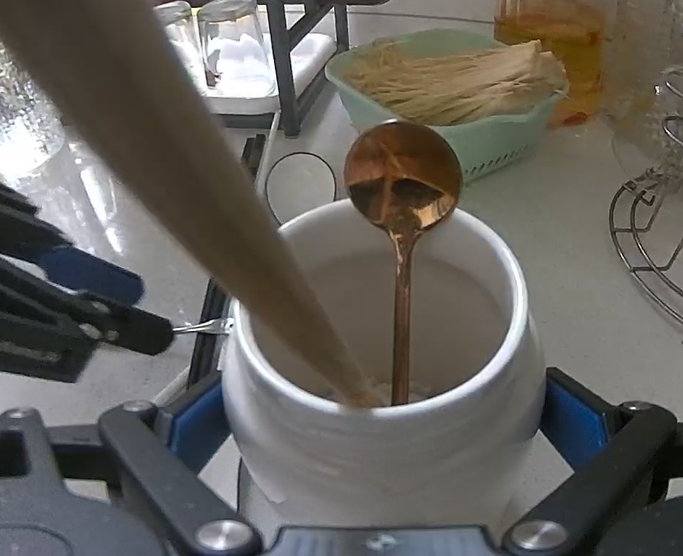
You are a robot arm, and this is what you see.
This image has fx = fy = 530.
Prompt: Can you see the white coffee jar?
Response: Yep

Prompt: Camera distance of the surface at (389, 160)? Round it. Don't use digits.
Response: Five inches

Prompt: Which of the copper spoon located at (402, 181) and the surface at (167, 247) is the camera farther from?
Response: The surface at (167, 247)

